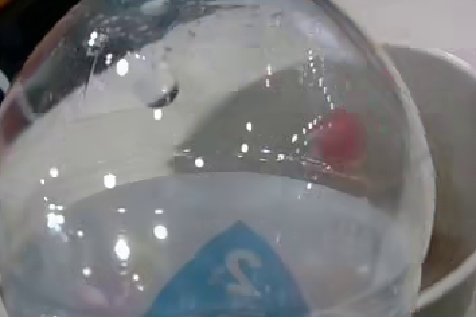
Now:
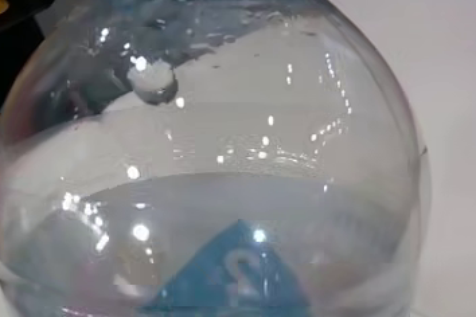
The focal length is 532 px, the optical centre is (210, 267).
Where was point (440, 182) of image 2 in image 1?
[473, 21]
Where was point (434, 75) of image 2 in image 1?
out of view
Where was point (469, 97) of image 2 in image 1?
out of view
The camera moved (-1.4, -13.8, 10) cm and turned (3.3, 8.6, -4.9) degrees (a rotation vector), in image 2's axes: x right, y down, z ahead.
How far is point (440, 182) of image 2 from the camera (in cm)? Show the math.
In image 1: (473, 21)
Lens distortion: too large to triangulate
Depth by eye ≈ 58.1 cm
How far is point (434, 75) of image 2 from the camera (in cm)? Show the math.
In image 1: out of view, so can't triangulate
Depth by eye ≈ 66.7 cm
